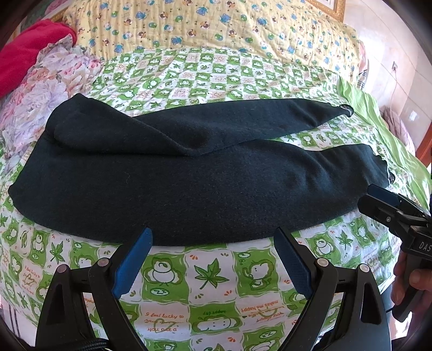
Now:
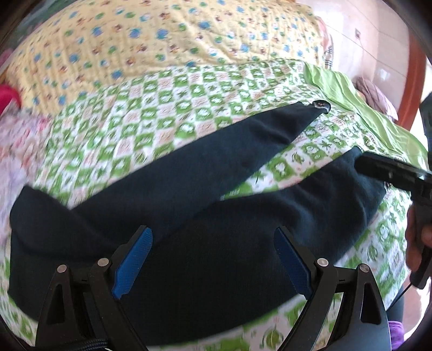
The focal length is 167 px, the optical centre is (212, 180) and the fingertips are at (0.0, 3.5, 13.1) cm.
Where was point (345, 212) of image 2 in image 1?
[355, 180]
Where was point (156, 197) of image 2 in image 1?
[211, 123]
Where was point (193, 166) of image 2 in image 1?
[242, 115]
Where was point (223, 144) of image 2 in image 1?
[266, 108]
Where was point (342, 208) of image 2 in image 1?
[352, 177]
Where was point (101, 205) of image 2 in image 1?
[161, 118]
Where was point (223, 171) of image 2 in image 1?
[264, 125]
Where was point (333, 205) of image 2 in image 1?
[346, 175]
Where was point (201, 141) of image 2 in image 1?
[250, 102]
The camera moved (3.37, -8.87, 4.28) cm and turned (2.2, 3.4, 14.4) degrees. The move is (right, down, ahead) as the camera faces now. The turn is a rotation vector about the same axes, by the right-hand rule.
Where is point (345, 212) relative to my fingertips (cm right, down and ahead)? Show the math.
In image 1: (355, 180)
Lens distortion: too large to triangulate
Estimated depth: about 15.7 cm
Right of the camera: about 16.8 cm
Down from the camera: about 4.0 cm
Offset = (right, down, depth) - fingertips = (16.8, 4.0, 15.7) - (0.0, 3.5, 13.1) = (16.8, 0.5, 2.6) cm
Between the fingers? no
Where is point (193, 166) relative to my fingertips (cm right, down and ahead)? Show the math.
In image 1: (242, 115)
Lens distortion: too large to triangulate
Estimated depth: about 22.2 cm
Right of the camera = (x - centre x) * depth / focal length = (193 - 212) * 22.2 / 167 = -2.5 cm
Down from the camera = (y - centre y) * depth / focal length = (166 - 180) * 22.2 / 167 = -1.9 cm
Offset = (right, down, depth) - fingertips = (-2.5, -1.9, 22.2) - (0.0, 3.5, 13.1) = (-2.5, -5.4, 9.1) cm
Between the fingers? no
